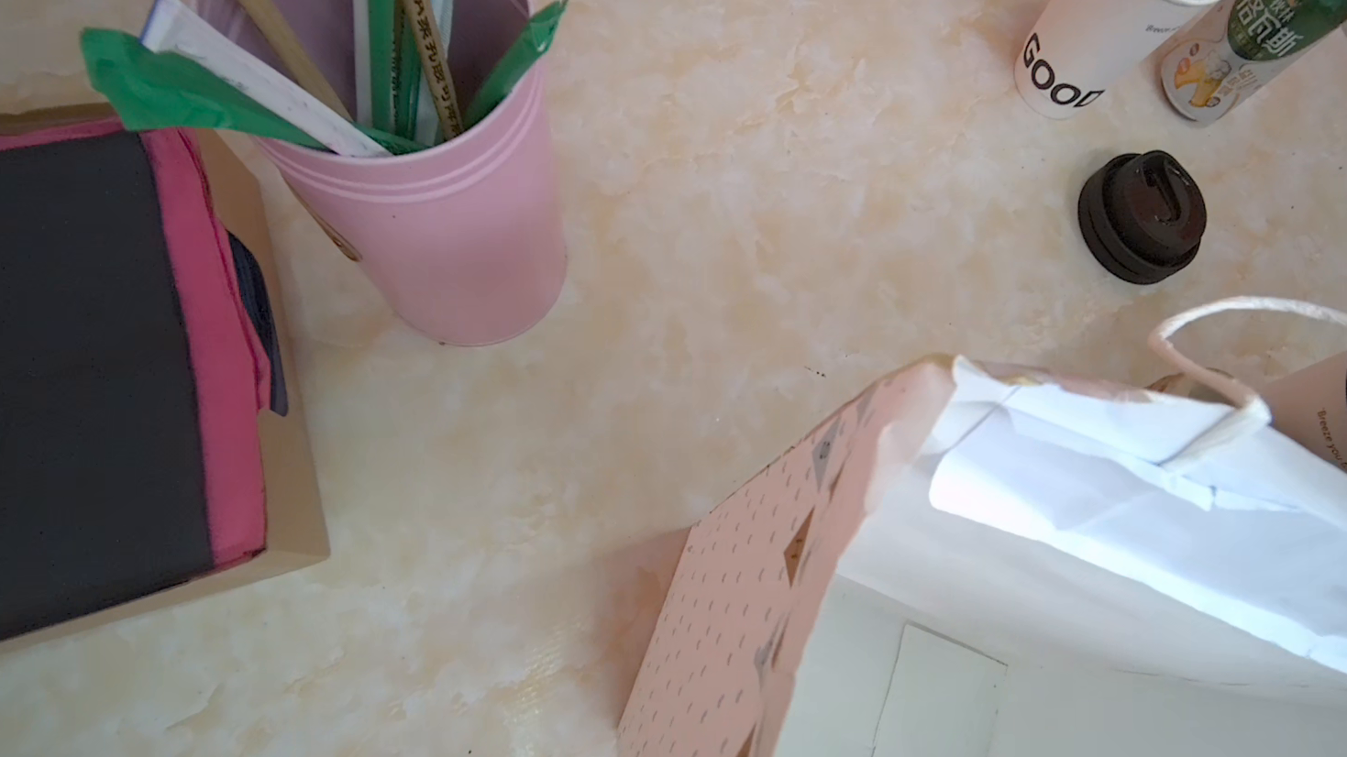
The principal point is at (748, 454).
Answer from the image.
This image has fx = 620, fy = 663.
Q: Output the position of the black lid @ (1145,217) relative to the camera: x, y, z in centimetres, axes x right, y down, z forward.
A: 28.1, -14.8, 42.4
